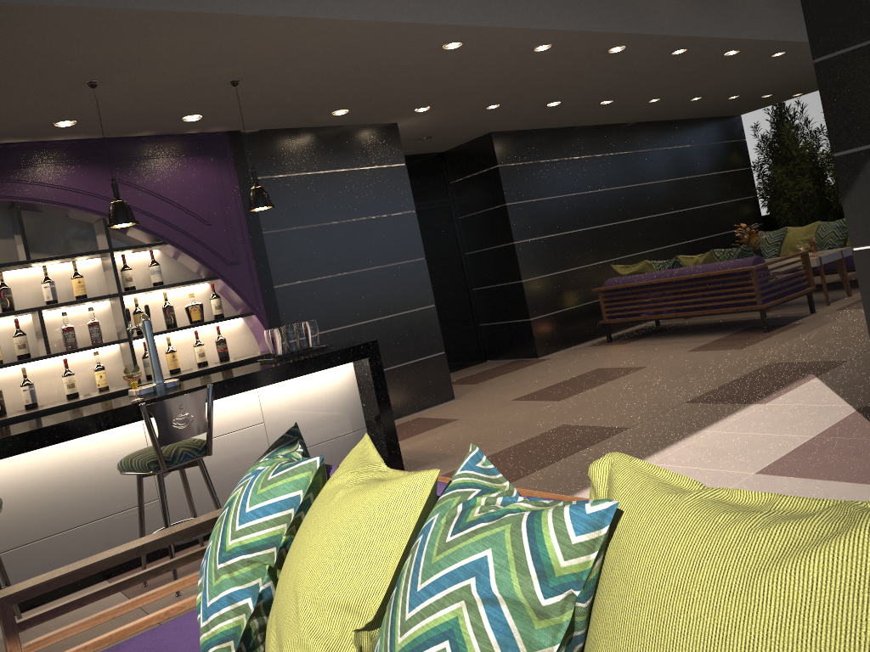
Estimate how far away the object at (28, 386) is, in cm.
526.6
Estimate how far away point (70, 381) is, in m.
5.394
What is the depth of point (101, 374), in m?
5.562
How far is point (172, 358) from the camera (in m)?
5.820
